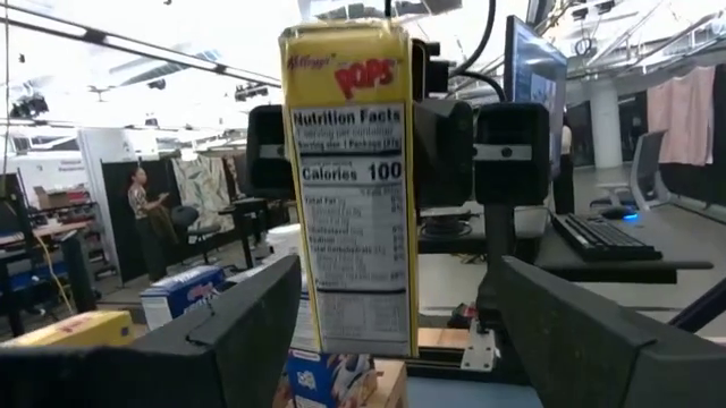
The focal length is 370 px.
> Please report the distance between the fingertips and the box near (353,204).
I'd put it at 28 millimeters.
